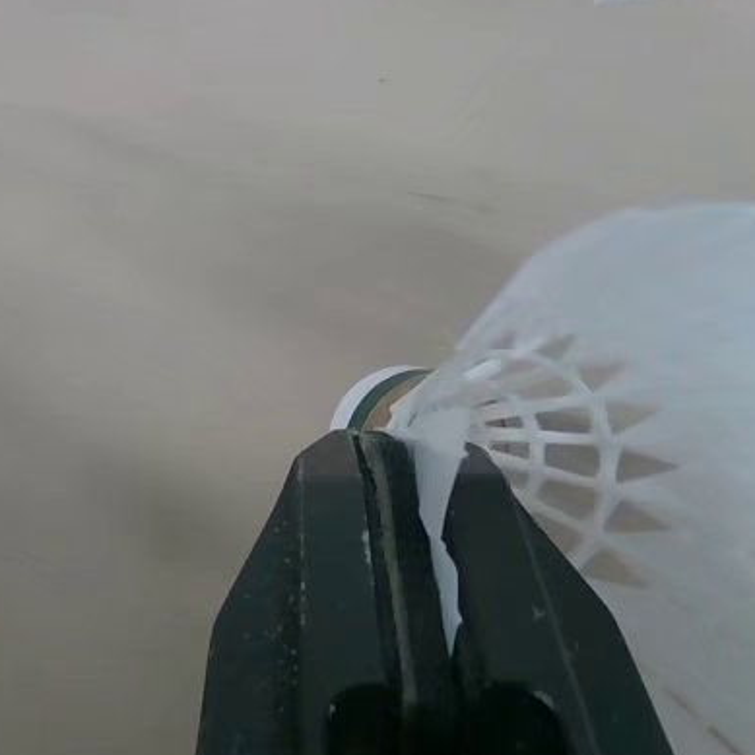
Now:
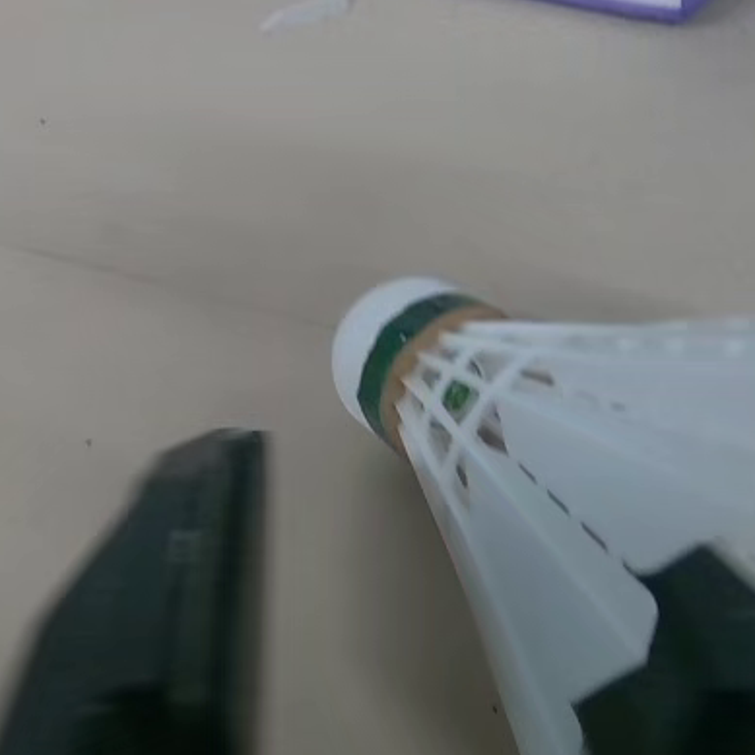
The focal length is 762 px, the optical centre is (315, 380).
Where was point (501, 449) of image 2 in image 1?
out of view
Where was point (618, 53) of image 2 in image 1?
out of view
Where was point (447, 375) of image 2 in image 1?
out of view
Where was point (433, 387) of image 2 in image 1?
out of view
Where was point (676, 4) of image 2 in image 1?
out of view
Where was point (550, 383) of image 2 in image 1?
out of view
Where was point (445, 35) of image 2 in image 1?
out of view
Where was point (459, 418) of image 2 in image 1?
out of view
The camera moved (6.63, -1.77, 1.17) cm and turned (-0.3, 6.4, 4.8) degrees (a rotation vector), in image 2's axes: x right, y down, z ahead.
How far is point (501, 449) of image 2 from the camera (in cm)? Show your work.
Match in image 1: out of view, so can't triangulate
Depth ≈ 8.7 cm
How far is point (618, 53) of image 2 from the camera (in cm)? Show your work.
Match in image 1: out of view, so can't triangulate
Depth ≈ 19.4 cm
